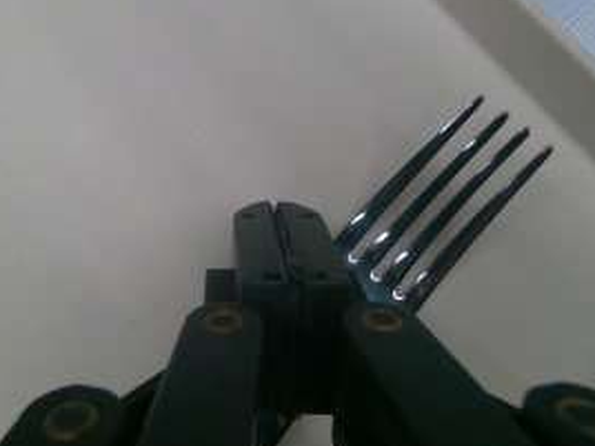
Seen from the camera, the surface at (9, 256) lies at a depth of 11.0 centimeters.
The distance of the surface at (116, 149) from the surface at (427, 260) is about 7.9 centimeters.
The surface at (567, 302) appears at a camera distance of 12.1 centimeters.
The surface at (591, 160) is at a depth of 12.4 centimeters.
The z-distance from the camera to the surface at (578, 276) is 12.2 centimeters.
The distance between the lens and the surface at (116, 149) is 11.6 centimeters.
